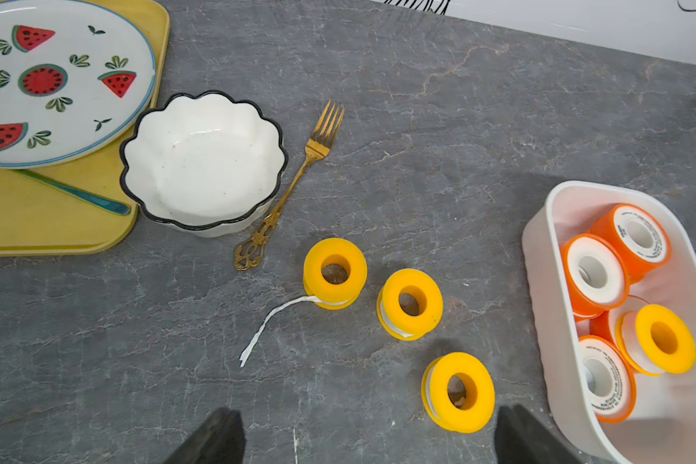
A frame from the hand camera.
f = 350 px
Input: Estimate depth: the gold fork at (320, 142). Answer in mm.
Output: 402 mm
Input: Please report the left/right offset of the gold fork at (320, 142) from the gripper. Answer in mm.
Output: 54 mm left
Input: Find the left/right offset of the white box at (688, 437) relative to the tips of the gripper. Answer in mm.
Output: 298 mm right
Input: Tell the distance of the fingers tips to the white scalloped bowl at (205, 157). Answer in mm.
Output: 330 mm
Input: Along the approach vector, what's the offset from the TCP to the white box (mm)?
Output: 144 mm
